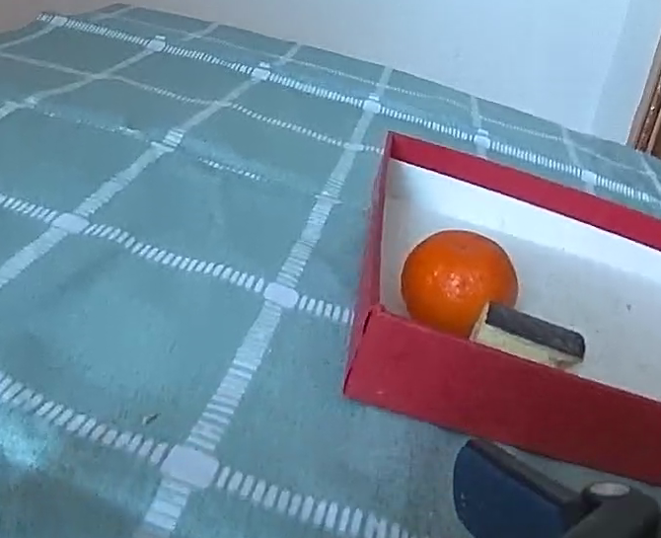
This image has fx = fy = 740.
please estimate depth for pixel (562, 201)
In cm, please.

Around 38 centimeters.

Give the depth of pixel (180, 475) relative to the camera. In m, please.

Maybe 0.18 meters.

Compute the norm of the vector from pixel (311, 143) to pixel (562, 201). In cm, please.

Roughly 16 centimeters in a straight line.

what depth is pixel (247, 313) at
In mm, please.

That's 262 millimeters.

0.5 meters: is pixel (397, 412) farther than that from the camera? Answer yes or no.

No

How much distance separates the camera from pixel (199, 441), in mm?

Its depth is about 196 millimeters.

